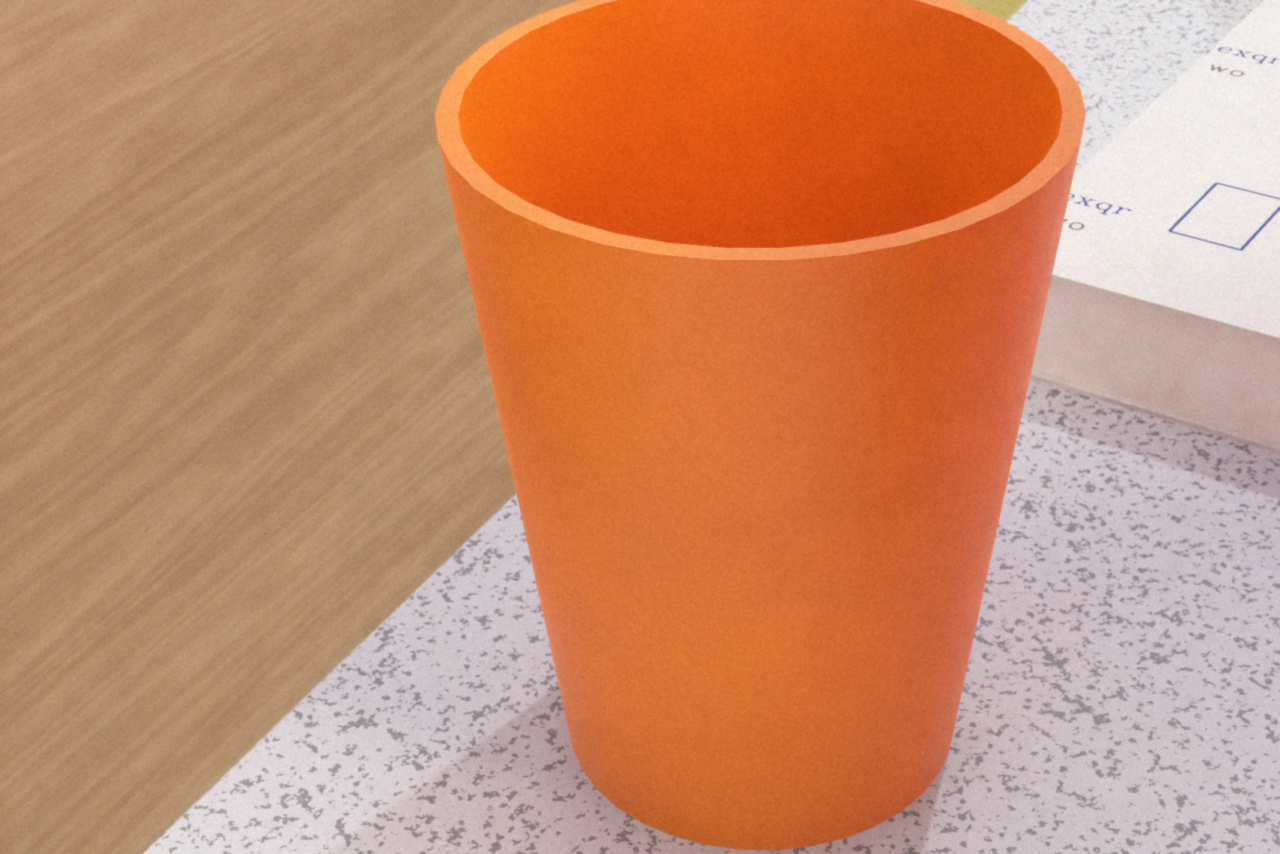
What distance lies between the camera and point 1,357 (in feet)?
2.099

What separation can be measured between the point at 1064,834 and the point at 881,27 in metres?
0.121

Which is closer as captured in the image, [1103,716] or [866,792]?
[866,792]

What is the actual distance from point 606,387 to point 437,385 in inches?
21.38

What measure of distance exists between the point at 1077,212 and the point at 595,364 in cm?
18.7

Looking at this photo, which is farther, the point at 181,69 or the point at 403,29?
the point at 403,29

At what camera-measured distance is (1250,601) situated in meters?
0.399

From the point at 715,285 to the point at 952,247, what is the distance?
2.9 centimetres

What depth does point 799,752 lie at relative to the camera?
0.340 m

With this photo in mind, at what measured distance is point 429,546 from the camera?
2.843 feet

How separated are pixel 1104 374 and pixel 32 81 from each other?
0.309 m

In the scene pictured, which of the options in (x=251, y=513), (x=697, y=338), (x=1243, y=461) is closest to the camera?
(x=697, y=338)

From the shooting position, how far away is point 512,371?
0.318m

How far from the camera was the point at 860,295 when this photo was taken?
0.950 feet

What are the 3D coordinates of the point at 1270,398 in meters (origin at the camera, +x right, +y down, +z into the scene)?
(0.113, -0.005, 0.433)

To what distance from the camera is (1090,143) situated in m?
0.539

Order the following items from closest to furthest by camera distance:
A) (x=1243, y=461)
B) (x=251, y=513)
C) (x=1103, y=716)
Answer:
(x=1103, y=716)
(x=1243, y=461)
(x=251, y=513)

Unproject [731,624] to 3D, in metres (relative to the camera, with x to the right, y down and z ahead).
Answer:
(0.012, 0.026, 0.324)

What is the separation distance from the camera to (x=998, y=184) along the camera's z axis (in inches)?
13.48

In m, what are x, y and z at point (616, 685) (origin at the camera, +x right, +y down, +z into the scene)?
(-0.003, 0.037, 0.342)

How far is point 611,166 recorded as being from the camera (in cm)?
35.9

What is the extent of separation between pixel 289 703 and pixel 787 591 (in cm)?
51.4

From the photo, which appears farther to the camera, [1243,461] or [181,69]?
[181,69]
